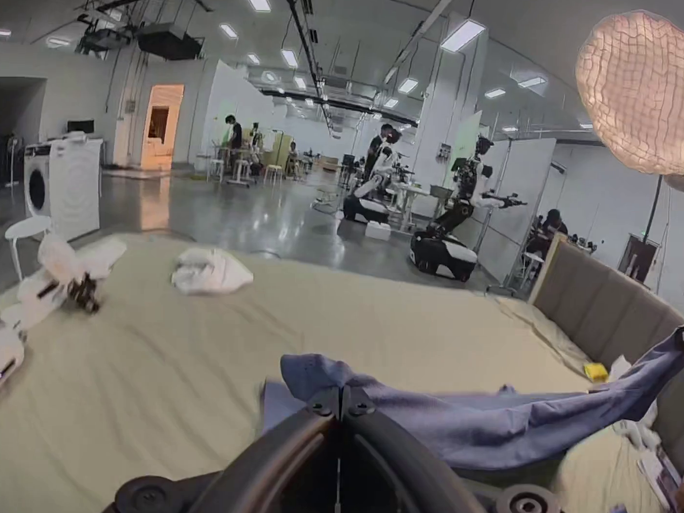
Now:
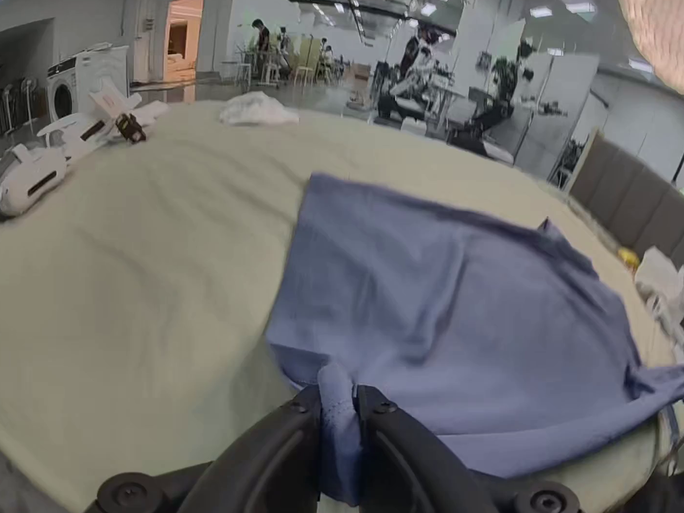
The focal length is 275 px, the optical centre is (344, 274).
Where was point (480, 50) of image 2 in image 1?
[439, 141]
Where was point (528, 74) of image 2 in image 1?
[487, 170]
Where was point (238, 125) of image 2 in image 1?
[190, 295]
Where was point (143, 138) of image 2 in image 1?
[95, 308]
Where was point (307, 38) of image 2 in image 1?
[278, 135]
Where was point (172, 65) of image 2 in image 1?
[151, 150]
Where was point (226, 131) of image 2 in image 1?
[177, 308]
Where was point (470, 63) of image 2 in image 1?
[431, 156]
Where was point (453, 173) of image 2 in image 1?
[410, 341]
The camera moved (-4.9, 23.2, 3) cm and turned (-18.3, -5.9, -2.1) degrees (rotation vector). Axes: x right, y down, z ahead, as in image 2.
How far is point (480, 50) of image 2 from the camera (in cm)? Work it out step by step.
Same point in image 1: (439, 141)
Lens distortion: too large to triangulate
Estimated depth ≈ 384.6 cm
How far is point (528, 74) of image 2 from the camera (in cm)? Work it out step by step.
Same point in image 1: (487, 170)
Lens distortion: too large to triangulate
Estimated depth ≈ 169.3 cm
